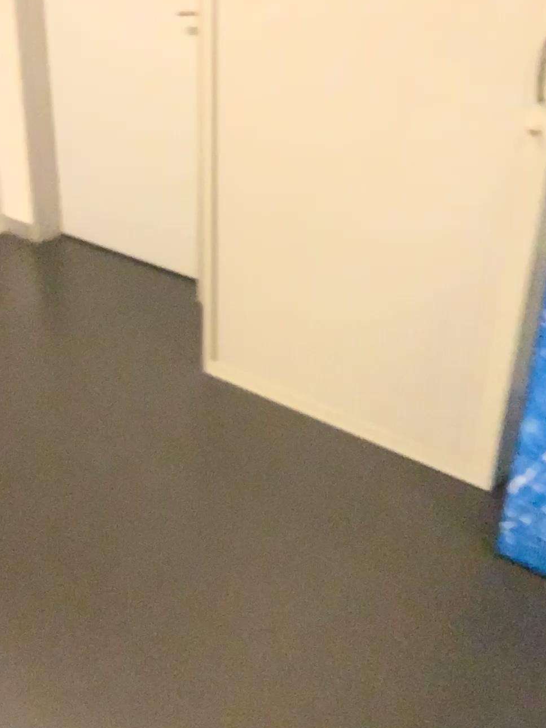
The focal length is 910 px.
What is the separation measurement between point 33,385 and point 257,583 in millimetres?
1116

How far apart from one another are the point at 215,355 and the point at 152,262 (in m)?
0.93

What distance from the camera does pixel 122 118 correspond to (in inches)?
138

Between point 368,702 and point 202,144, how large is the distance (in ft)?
5.05

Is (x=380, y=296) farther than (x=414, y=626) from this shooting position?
Yes

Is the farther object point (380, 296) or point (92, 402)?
point (92, 402)

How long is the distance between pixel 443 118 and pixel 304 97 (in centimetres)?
40

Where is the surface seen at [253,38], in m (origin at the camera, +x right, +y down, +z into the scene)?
(-0.05, -0.85, 2.35)

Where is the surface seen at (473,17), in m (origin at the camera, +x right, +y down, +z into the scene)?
(0.44, -0.76, 1.98)

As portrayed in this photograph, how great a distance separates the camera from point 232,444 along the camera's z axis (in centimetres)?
259

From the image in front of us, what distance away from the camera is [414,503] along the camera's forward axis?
2379mm

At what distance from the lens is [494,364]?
2300mm

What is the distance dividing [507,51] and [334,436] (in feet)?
3.83

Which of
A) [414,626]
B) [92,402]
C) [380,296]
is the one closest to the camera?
[414,626]

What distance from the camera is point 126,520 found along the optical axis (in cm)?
227

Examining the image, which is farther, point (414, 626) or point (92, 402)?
point (92, 402)

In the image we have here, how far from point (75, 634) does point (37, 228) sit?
7.94ft

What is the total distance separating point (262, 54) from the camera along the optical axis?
2.35m

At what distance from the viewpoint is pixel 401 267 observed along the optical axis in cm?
235

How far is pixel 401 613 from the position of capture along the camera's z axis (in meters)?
2.03

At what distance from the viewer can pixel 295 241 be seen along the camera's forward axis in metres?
2.53

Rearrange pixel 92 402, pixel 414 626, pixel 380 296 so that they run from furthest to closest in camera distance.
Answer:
pixel 92 402, pixel 380 296, pixel 414 626

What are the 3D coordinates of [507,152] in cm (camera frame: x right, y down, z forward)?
(53, -48, 205)
